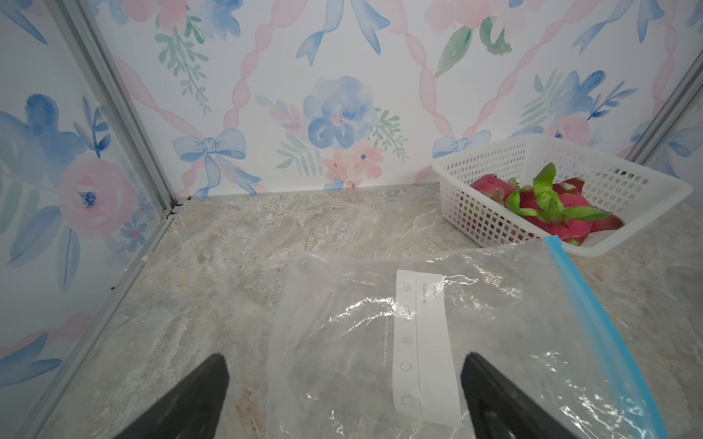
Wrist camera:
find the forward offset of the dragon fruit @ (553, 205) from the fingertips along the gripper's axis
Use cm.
22.8cm
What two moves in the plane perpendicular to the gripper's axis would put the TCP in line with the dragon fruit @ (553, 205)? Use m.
right: 0.264m and down: 0.035m
